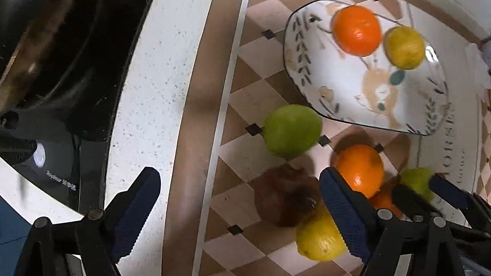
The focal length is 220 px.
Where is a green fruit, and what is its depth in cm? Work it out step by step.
Position in the image: (292, 129)
Endpoints: (264, 144), (320, 116)
Span in the image = sqrt((320 - 264)**2 + (144 - 116)**2) = 63 px
Real span ~ 6.0 cm
Depth = focal length * real span / span in the image = 220 * 6.0 / 63 = 21.0 cm
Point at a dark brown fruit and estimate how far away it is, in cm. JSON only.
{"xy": [287, 195], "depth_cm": 17.2}
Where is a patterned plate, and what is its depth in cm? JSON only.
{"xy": [315, 65], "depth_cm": 24.3}
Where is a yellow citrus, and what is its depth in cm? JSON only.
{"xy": [404, 47], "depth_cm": 20.2}
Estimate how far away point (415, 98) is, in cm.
23.7
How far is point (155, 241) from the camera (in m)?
0.216
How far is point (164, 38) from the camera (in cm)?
25.9
